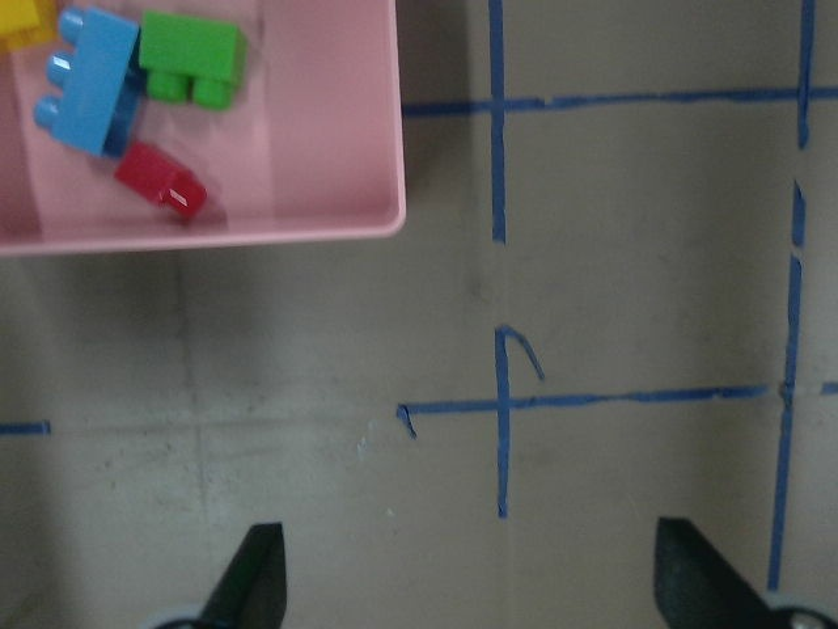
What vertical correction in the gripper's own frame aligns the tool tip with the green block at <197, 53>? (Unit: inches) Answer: up: 8.1 in
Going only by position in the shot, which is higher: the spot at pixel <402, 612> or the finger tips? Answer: the finger tips
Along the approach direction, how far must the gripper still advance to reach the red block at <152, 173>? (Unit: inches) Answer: 11.2 in
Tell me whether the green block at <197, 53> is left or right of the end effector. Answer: left
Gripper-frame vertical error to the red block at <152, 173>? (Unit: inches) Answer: up: 5.0 in
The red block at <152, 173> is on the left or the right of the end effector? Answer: left
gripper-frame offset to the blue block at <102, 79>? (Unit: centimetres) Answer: left: 23.0 cm, up: 18.9 cm, forward: 27.4 cm
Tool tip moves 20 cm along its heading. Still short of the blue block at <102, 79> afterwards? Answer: yes
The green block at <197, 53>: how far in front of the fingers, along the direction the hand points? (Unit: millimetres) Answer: 274 mm
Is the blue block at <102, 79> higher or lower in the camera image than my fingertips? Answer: higher
